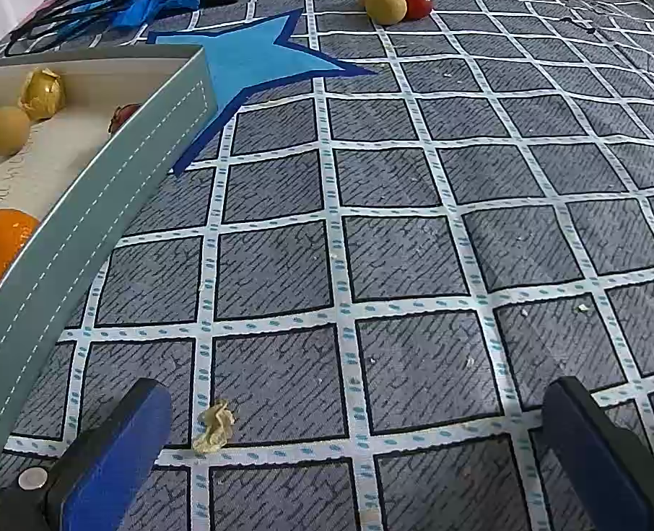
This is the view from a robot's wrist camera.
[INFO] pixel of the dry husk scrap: [216, 425]
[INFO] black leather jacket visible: N
